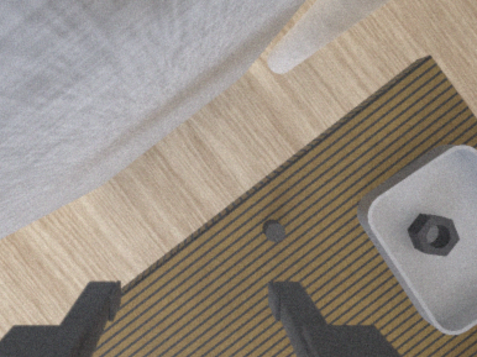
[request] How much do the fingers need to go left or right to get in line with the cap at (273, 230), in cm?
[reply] That's 8.0 centimetres right.
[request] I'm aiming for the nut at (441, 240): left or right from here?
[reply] That's right.
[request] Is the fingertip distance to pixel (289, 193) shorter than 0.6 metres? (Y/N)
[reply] Y
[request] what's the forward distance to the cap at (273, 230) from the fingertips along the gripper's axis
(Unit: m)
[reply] Approx. 0.244 metres.
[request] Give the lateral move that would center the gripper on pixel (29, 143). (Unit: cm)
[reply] 10.1 centimetres left to line up with pixel (29, 143).
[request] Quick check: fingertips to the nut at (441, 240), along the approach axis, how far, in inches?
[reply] Estimated 10.0 inches.
